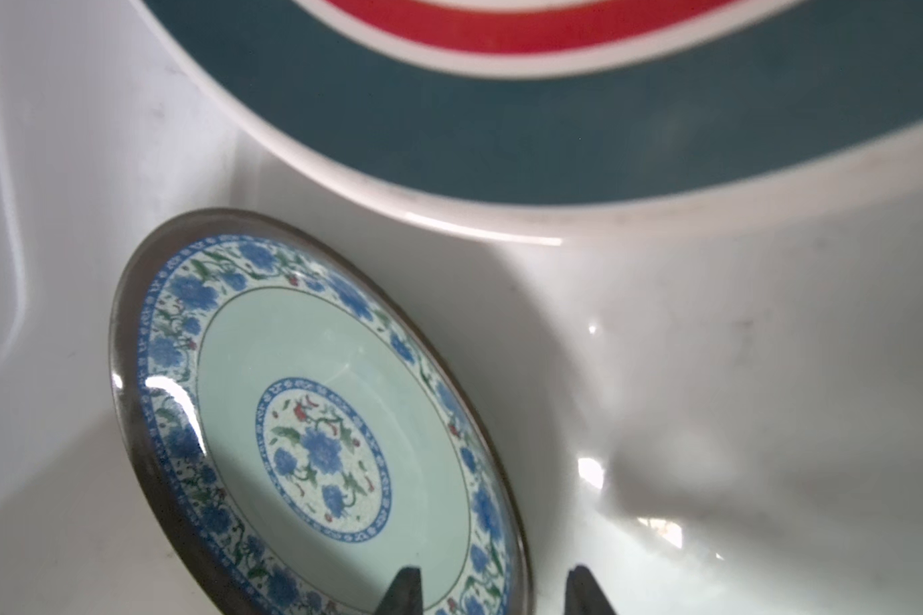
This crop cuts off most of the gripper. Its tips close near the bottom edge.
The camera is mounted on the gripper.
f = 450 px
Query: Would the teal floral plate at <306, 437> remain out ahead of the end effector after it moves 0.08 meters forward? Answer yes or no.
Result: No.
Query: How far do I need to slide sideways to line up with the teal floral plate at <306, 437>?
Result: Looks like 57 millimeters left.
